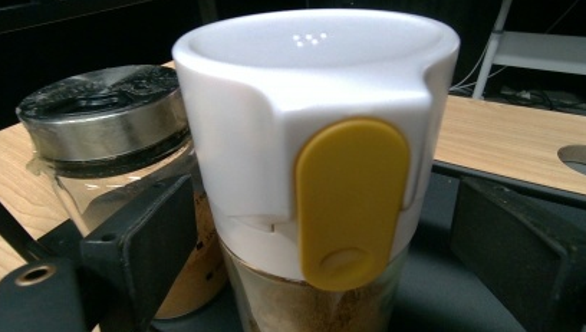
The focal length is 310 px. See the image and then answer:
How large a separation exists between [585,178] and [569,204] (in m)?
0.056

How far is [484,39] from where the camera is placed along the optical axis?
139.6 centimetres

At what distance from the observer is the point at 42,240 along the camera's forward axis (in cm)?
19.4

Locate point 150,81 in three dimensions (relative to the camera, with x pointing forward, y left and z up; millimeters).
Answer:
(111, 51, 30)

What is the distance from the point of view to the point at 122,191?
0.103m

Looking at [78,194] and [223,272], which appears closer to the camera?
[78,194]

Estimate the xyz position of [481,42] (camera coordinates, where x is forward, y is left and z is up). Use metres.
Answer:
(1.412, -0.861, 0.563)

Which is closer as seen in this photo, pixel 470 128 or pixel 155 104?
pixel 155 104

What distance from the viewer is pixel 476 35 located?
1424 millimetres

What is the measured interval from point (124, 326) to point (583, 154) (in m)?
0.333

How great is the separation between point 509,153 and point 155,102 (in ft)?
0.866

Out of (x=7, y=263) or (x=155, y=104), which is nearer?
(x=155, y=104)

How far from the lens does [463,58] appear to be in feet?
4.949

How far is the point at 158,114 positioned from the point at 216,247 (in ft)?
0.233

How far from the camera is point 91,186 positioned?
0.329 ft

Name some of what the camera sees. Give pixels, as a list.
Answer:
- white-lidded jar (315, 104)

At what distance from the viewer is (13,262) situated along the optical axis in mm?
197

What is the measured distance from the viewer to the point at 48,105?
0.098 m
